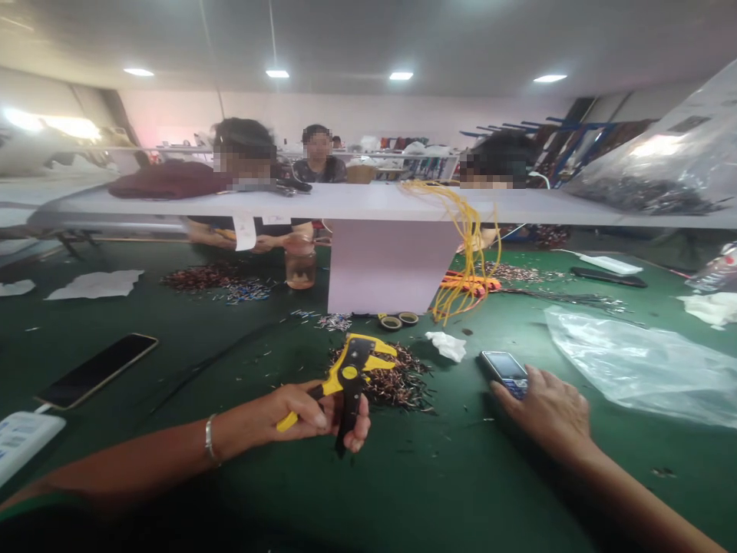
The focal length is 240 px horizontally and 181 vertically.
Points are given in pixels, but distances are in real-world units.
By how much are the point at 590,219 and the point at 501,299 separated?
433 mm

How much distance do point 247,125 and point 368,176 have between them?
167.6cm

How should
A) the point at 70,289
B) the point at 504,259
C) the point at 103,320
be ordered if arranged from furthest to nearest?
the point at 504,259
the point at 70,289
the point at 103,320

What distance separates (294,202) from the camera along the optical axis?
0.32 metres

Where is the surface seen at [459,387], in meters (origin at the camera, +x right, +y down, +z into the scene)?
(0.152, 0.253, 0.448)

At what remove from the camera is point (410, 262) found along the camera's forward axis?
1.743ft

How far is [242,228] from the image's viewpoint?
0.29 metres

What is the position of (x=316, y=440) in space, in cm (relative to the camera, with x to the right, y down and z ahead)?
(-6.9, 28.4, 30.7)

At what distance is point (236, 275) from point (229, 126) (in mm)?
543

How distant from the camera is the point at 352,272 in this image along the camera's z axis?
50.2 centimetres

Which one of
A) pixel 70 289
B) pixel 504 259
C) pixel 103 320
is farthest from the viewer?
pixel 504 259

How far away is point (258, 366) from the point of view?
0.41 m

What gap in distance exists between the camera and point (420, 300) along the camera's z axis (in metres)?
0.60

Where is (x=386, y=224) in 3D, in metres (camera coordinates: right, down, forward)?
(0.030, -0.126, 0.459)

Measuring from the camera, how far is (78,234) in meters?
0.71

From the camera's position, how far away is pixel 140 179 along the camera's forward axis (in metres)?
0.26

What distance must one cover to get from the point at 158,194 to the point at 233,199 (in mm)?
87

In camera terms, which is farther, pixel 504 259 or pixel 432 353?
pixel 504 259

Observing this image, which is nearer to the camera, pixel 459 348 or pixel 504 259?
pixel 459 348

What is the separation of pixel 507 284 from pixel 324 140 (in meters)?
1.43

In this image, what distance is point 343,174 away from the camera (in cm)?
155.9

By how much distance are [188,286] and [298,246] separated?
359 millimetres
